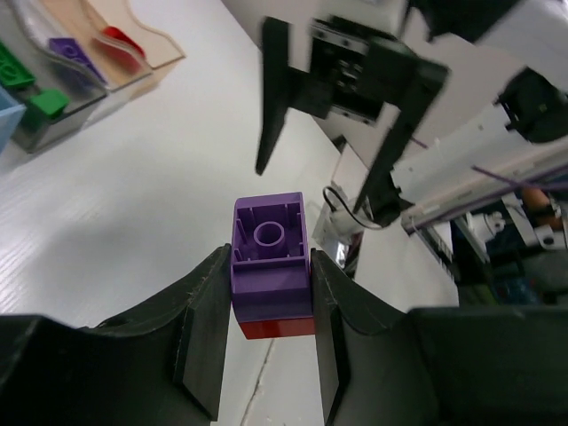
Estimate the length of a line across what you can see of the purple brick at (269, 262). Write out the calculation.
Physical span ≈ 5.6 cm
Edges: (265, 196), (273, 318)
Span in the image = √((273 - 265)² + (318 - 196)²) = 122 px
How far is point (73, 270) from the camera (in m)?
0.324
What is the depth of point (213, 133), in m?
0.556
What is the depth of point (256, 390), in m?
0.414
